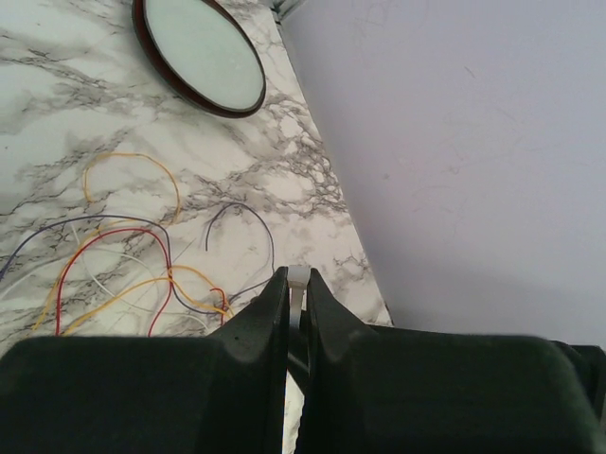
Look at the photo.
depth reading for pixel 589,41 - 49.9 cm
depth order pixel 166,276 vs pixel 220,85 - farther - Pixel 220,85
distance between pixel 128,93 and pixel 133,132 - 5.1 cm
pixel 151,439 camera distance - 2.8 cm
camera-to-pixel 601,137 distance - 50.9 cm
